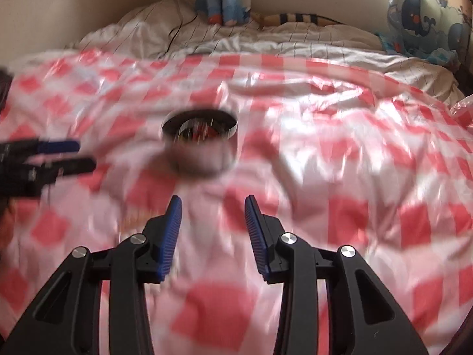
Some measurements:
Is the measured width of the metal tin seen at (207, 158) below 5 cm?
No
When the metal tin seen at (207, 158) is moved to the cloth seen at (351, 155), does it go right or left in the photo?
right
